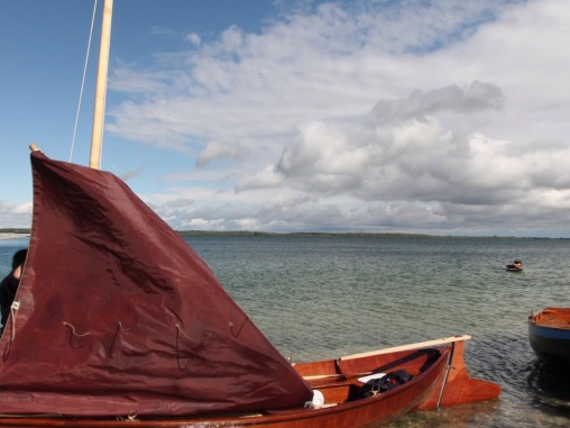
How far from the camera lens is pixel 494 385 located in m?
10.3

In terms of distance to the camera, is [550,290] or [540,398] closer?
[540,398]

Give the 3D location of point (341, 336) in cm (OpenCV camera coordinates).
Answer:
(170, 391, 1706)

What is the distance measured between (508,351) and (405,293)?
14.2 m

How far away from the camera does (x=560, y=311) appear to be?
49.1 feet

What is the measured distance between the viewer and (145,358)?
18.7 feet

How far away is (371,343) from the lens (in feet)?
52.6

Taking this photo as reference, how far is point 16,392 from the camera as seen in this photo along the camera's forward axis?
5.36m

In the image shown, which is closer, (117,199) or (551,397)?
(117,199)

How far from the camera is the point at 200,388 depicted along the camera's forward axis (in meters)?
6.03

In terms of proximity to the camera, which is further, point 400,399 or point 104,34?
point 400,399

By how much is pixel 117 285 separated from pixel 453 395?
22.7ft

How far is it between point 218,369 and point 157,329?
0.87m

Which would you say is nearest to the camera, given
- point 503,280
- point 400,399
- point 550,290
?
point 400,399

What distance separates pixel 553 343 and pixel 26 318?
32.7 ft

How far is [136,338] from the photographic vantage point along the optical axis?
18.5 ft

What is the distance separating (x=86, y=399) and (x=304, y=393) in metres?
2.67

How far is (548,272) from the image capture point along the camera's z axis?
167ft

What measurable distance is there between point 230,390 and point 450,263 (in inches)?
2483

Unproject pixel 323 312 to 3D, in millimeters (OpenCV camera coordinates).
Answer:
(1494, 4156, 22334)

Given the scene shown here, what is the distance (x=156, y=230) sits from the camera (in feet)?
18.7

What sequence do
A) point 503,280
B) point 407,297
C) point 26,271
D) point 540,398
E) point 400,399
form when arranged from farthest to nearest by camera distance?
point 503,280
point 407,297
point 540,398
point 400,399
point 26,271

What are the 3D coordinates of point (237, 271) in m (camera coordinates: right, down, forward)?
(-4.53, 5.29, 47.80)
